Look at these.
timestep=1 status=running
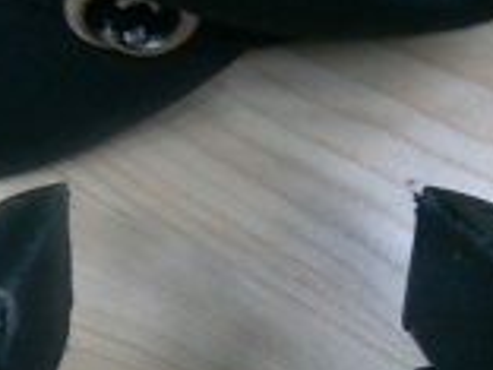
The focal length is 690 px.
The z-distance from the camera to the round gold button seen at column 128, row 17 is 0.126m.
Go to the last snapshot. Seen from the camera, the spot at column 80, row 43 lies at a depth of 0.132m.
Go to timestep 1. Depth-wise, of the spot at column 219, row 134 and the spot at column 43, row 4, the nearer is the spot at column 43, row 4.
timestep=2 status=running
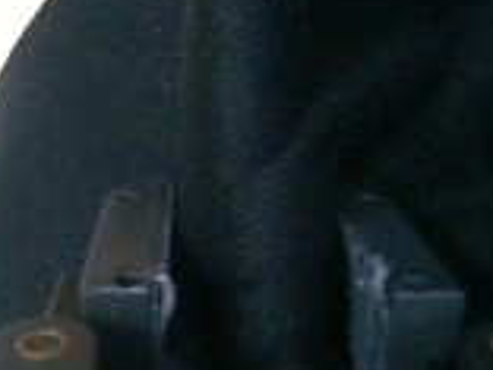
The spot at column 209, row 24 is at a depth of 0.097m.
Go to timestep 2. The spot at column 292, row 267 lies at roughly 0.095m from the camera.
